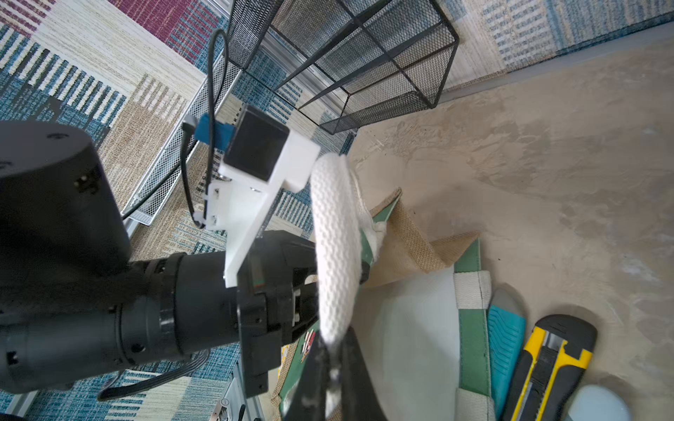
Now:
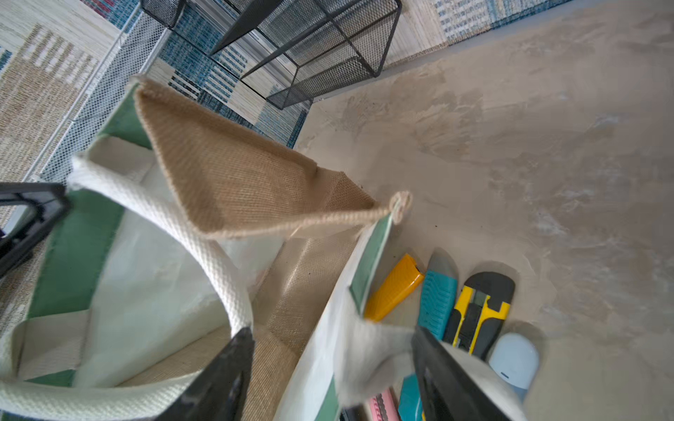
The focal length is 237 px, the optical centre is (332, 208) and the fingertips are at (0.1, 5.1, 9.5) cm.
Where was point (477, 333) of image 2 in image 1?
[552, 379]
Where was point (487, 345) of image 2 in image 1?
[565, 394]
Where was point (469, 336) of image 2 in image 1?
[542, 382]
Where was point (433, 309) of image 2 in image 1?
[498, 347]
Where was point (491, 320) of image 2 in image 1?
[570, 367]
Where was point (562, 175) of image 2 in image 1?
[653, 216]
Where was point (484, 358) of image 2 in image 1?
[562, 408]
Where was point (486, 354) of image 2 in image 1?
[564, 404]
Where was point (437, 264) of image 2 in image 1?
[503, 300]
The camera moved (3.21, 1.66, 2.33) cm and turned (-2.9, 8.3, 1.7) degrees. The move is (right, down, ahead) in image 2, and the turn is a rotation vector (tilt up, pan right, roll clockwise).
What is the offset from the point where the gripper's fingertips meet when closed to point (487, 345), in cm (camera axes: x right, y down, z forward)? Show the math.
Match in image 1: (565, 394)
Lens distortion: small
Corrected for the turn = (565, 394) rotated by (2.9, -8.3, -1.7) degrees = (504, 350)
Shift in x = 504 - 487 = 17 px
Pixels from centre = 504 - 332 = 172 px
Depth = (focal length * move right - pixels from centre * move ahead) / shift = (237 * 3.21 - 172 * 2.33) / 17 = (760.77 - 400.76) / 17 = 360.01 / 17 = 21.2 cm
Right of the camera: about 13.9 cm
Down from the camera: about 11.4 cm
Offset = (right, down, depth) - fingertips = (13.9, 11.4, 21.2) - (0.1, 5.1, 9.5) = (13.8, 6.3, 11.7) cm
Between the fingers? no
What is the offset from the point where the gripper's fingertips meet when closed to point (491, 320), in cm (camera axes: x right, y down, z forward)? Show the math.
Match in image 1: (570, 367)
Lens distortion: small
Corrected for the turn = (570, 367) rotated by (2.9, -8.3, -1.7) degrees = (508, 327)
Shift in x = 508 - 491 = 17 px
Pixels from centre = 508 - 332 = 176 px
Depth = (focal length * move right - pixels from centre * move ahead) / shift = (237 * 3.21 - 176 * 2.33) / 17 = (760.77 - 410.08) / 17 = 350.69 / 17 = 20.6 cm
Right of the camera: about 13.9 cm
Down from the camera: about 9.1 cm
Offset = (right, down, depth) - fingertips = (13.9, 9.1, 20.6) - (0.1, 5.1, 9.5) = (13.8, 4.0, 11.1) cm
Between the fingers? no
